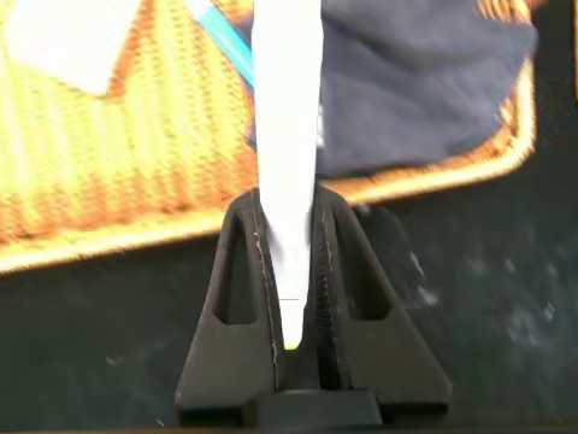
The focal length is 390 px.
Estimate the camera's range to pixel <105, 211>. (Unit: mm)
262

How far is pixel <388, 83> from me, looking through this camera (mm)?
238

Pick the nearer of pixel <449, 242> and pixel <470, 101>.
pixel <470, 101>

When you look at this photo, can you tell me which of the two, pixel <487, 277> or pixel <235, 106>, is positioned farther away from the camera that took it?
pixel <487, 277>

